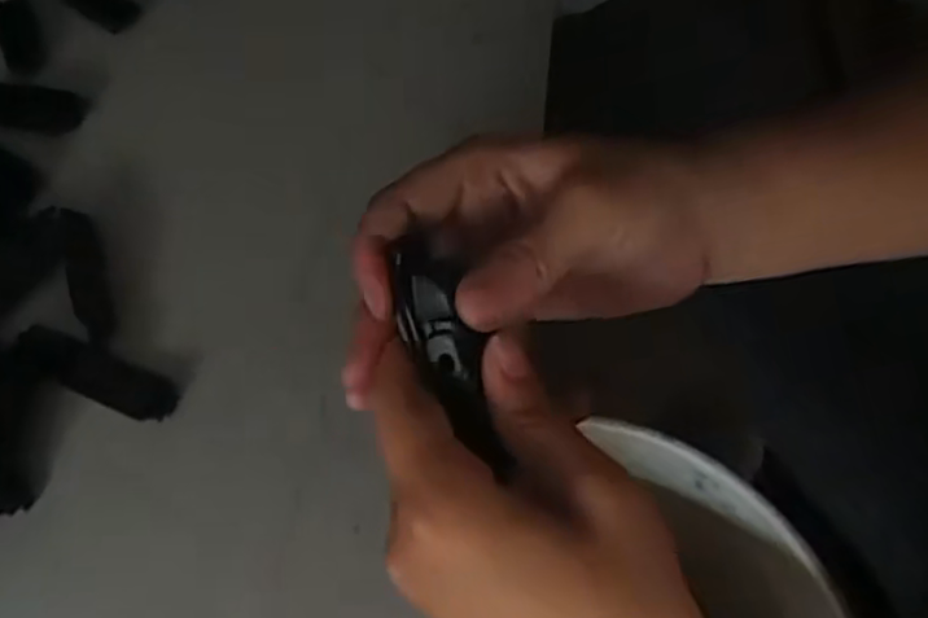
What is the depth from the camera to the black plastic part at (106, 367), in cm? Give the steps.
Edges: (16, 337), (176, 409)
True size across the line of sight ≈ 7.4 cm
Size in pixels = √((176 - 16)² + (409 - 337)²) = 175 px
Focal length ≈ 820 px
Depth = focal length × true size / size in pixels = 820 × 7.4 / 175 = 34.7 cm
